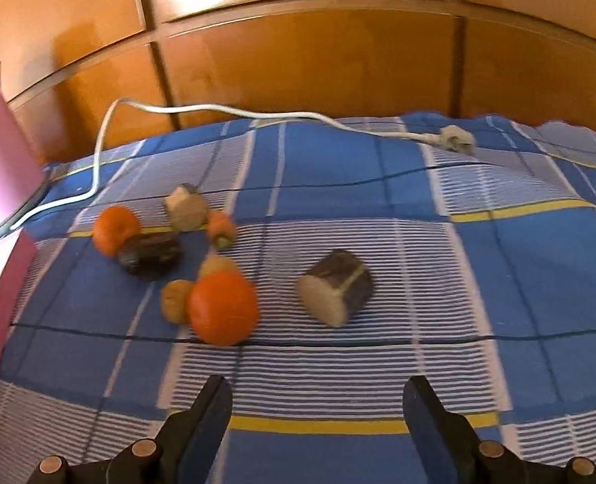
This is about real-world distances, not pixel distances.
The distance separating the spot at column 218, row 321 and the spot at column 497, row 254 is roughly 18.6 cm.
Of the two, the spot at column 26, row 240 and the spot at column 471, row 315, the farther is the spot at column 26, row 240.
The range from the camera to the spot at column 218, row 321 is 16.1 cm.
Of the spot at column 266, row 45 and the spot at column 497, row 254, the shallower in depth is the spot at column 497, row 254.
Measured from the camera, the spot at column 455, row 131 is 30.0 cm away.
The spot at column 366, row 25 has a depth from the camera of 34.8 cm.
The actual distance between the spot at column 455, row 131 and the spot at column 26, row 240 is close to 43.9 cm.
